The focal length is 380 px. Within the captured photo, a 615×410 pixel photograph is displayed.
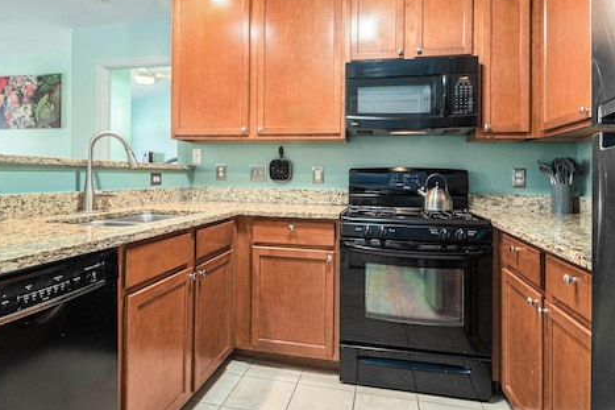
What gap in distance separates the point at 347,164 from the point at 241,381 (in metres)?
1.46

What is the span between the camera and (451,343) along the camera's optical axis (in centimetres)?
194

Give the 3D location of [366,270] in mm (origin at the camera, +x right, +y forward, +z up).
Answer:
(293, 1992, -330)

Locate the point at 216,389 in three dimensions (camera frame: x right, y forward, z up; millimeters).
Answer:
(-460, 1934, -917)

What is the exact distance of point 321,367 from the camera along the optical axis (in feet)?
7.29

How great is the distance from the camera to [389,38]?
2209 millimetres

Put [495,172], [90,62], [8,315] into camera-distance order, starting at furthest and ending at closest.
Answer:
1. [90,62]
2. [495,172]
3. [8,315]

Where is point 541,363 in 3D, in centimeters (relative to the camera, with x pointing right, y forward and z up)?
(82, 145, -56)

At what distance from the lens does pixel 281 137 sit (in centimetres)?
236

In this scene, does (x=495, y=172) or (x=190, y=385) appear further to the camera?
(x=495, y=172)

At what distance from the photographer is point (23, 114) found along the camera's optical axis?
155 inches

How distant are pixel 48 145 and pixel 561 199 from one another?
4456 mm

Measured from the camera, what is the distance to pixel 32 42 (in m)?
3.52

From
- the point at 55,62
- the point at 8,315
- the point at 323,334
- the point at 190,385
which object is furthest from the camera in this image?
the point at 55,62

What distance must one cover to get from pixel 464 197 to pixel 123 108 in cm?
314

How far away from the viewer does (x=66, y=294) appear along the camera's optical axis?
968 millimetres

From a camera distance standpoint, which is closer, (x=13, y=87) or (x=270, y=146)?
(x=270, y=146)

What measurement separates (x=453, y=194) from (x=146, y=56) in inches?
101

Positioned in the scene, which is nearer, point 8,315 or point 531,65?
point 8,315

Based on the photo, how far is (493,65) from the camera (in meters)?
2.14

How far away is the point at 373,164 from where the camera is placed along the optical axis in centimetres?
256

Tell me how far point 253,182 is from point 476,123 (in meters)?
1.45

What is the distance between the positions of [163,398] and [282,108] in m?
1.63
